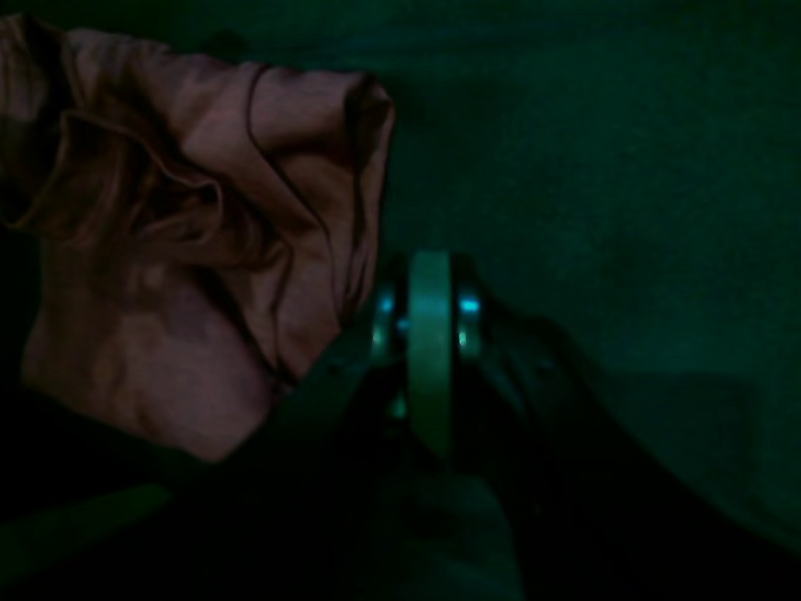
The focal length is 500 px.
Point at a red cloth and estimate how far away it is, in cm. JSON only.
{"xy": [186, 166], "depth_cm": 20.6}
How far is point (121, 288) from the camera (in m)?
0.26
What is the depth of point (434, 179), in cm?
20.5
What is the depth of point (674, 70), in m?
0.16
